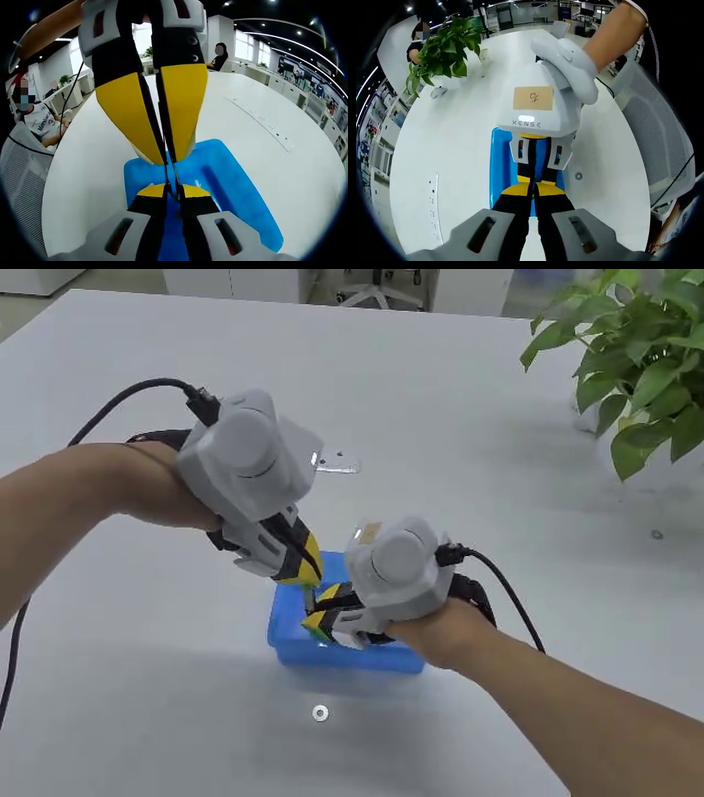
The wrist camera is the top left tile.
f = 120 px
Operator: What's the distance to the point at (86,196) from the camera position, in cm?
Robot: About 12.1 cm from the camera.
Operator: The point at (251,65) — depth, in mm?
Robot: The depth is 2371 mm.
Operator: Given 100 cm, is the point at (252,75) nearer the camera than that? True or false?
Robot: False
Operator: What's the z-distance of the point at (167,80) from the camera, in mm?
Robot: Roughly 46 mm.
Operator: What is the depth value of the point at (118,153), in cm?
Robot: Somewhere near 19.4 cm.
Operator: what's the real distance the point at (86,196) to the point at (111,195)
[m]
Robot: Around 0.051 m, point to point.
